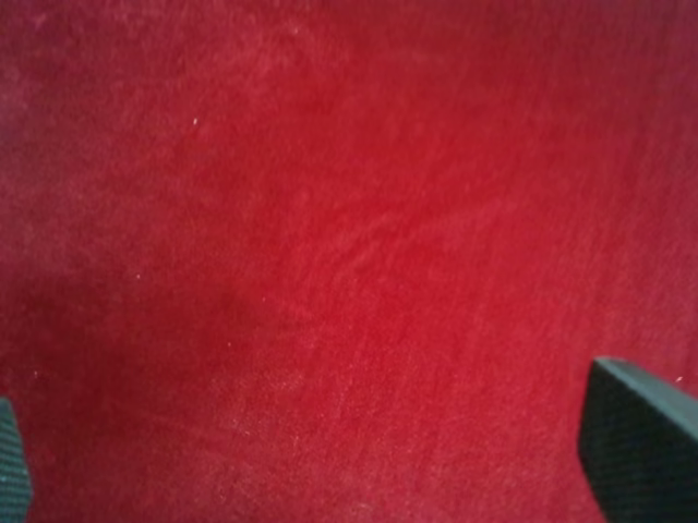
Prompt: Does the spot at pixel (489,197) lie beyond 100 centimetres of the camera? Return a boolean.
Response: false

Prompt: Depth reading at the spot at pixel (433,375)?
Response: about 39.5 centimetres

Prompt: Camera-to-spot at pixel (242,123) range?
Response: about 44.8 centimetres

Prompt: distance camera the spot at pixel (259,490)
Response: about 36.6 centimetres

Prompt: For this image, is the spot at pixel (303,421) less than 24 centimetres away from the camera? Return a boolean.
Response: false

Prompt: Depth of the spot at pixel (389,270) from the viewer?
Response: about 41.7 centimetres

